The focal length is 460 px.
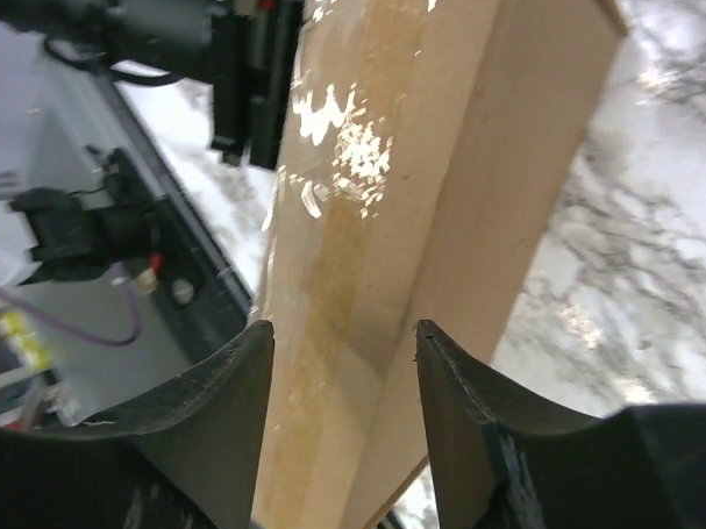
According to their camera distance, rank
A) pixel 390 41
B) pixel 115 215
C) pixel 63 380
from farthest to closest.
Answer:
pixel 63 380 > pixel 115 215 > pixel 390 41

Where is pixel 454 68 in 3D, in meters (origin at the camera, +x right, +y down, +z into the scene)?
(0.026, -0.051, 0.119)

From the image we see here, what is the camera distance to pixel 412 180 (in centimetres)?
13.0

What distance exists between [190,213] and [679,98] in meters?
0.443

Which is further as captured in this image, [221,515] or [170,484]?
[221,515]

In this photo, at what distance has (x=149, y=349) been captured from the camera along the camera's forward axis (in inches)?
23.96

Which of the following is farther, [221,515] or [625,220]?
[625,220]

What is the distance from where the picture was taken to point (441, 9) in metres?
0.117

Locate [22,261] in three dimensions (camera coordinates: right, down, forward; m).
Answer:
(-0.289, -0.003, 0.403)

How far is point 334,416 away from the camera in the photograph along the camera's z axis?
0.166m

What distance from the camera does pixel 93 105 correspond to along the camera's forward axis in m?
0.557

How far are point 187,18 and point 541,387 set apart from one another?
30.2cm

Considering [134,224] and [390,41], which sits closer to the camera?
[390,41]

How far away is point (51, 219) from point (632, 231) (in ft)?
1.558

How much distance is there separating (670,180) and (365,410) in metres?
0.216

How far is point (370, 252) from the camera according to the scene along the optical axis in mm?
143

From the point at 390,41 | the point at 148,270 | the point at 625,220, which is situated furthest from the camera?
the point at 148,270

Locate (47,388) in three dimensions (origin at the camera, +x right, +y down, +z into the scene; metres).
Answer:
(-0.560, 0.228, 0.838)

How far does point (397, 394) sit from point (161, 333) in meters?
0.494

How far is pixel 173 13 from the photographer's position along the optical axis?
170mm

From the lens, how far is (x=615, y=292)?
276 millimetres

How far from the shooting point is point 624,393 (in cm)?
28.6

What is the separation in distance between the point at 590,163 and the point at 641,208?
0.039 m
